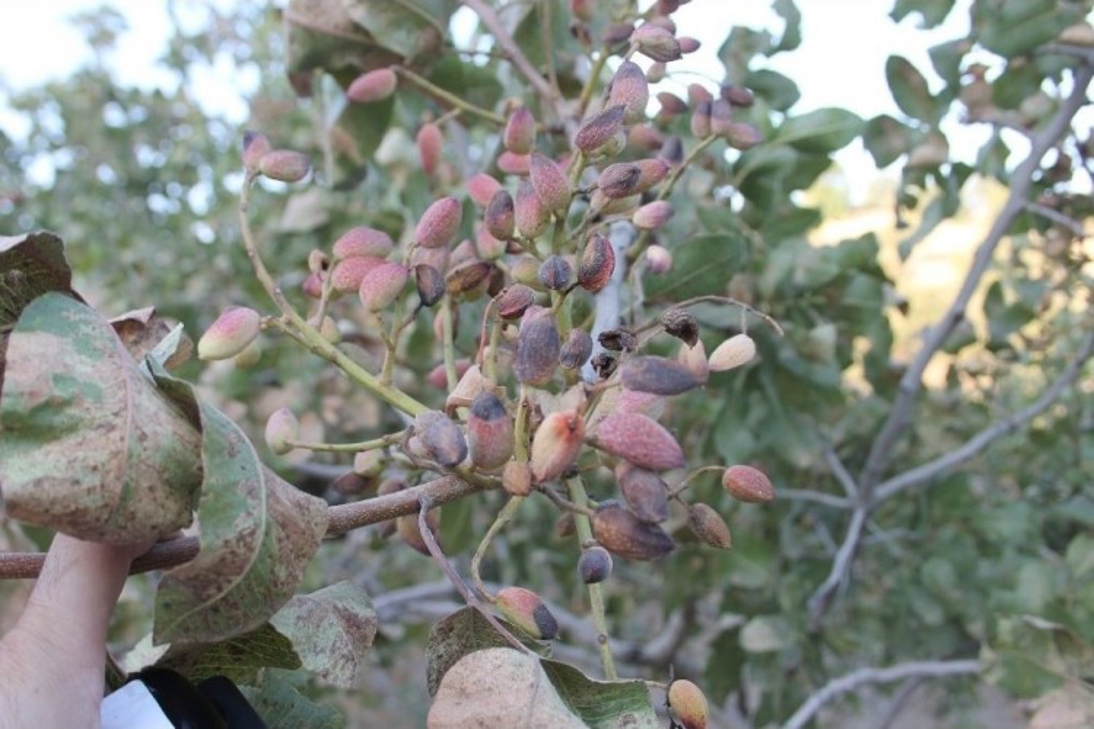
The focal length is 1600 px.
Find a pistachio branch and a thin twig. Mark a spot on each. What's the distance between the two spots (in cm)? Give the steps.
Pistachio branch: at (309, 331), depth ~ 47.3 cm
Thin twig: at (457, 578), depth ~ 41.6 cm
Gap in the image plane ~ 8.0 cm
Depth gap = 47.3 - 41.6 = 5.7 cm
Total distance = sqrt(gap in the image plane**2 + depth gap**2) = sqrt(8.0**2 + 5.7**2) = 9.8 cm
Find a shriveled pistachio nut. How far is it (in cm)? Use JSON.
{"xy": [556, 445], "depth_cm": 40.1}
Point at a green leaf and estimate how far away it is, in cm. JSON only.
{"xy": [235, 537], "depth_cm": 39.1}
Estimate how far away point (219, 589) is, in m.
0.392
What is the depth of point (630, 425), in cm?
41.0
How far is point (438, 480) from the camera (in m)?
0.439
